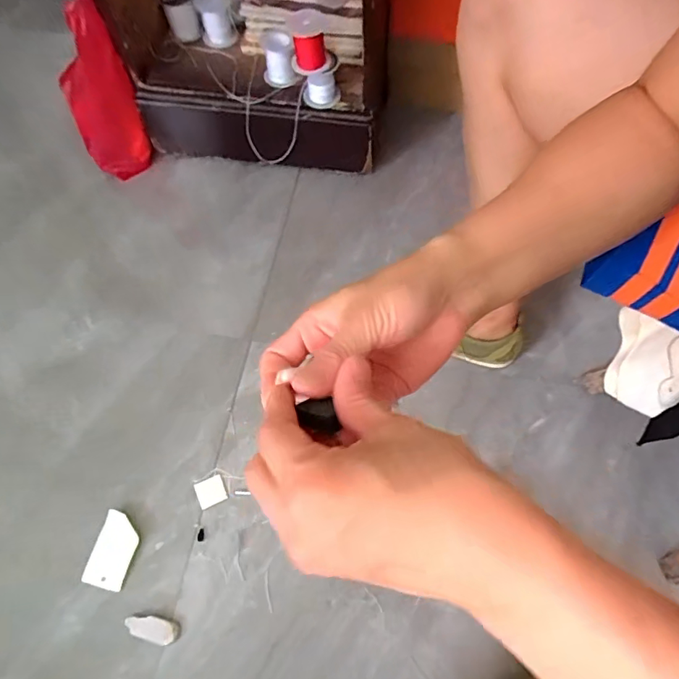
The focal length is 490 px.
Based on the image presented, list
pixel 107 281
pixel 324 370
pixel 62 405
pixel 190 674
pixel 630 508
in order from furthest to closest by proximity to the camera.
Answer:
pixel 107 281, pixel 62 405, pixel 630 508, pixel 190 674, pixel 324 370

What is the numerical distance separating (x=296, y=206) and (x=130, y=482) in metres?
0.494

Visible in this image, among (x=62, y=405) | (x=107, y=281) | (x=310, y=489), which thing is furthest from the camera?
(x=107, y=281)

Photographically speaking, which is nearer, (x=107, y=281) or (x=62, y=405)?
(x=62, y=405)

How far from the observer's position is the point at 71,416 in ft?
2.251

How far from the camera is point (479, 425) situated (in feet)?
2.164

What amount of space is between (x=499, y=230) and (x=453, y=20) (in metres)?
0.684

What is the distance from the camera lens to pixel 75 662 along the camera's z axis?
558 mm

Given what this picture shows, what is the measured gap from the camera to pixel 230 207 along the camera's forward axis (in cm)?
86.5

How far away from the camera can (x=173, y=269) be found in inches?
31.57

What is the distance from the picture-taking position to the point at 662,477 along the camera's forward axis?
2.027 feet

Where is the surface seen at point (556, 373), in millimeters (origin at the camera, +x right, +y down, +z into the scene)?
(313, 50, 686)

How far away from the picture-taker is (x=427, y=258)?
27.5 centimetres

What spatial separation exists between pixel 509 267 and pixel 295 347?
13.5 cm

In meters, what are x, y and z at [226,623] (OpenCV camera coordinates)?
(-0.131, 0.332, 0.557)

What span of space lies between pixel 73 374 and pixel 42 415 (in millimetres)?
67

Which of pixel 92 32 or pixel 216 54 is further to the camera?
pixel 216 54

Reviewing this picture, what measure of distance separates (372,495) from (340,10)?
81.0cm

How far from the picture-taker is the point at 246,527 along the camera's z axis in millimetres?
614

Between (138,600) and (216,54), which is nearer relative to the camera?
(138,600)

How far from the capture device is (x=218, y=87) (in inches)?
32.14

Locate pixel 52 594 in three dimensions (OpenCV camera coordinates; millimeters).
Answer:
(-345, 308, 588)

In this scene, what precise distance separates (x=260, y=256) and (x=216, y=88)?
11.03 inches
